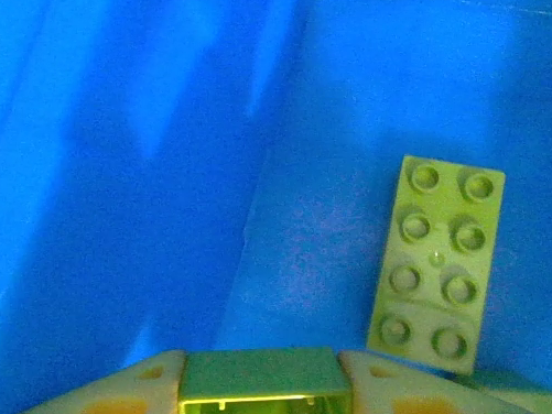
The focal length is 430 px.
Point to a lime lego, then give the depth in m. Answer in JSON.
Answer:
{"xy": [261, 388], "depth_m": 0.076}

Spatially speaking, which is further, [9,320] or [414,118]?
[414,118]

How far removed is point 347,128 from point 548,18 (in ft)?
0.26

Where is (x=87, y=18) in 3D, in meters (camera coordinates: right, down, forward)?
(-0.028, -0.028, 0.064)

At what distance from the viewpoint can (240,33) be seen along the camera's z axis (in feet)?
0.40

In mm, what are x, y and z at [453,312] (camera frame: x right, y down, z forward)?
(53, 32, 131)

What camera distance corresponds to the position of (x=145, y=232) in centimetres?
9.2

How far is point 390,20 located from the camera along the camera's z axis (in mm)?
167

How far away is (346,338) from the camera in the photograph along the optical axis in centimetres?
15.2

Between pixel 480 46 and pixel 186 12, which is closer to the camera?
pixel 186 12

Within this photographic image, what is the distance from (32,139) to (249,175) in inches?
3.88

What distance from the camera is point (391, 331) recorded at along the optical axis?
0.437 ft

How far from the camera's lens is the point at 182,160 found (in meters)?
0.10

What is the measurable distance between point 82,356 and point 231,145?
0.249 ft

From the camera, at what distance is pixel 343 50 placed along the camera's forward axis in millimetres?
169

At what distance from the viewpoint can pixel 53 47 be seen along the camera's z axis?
0.206 ft

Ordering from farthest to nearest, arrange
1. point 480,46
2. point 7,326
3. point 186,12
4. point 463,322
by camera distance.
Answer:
point 480,46
point 463,322
point 186,12
point 7,326

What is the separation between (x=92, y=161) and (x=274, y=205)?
0.10m
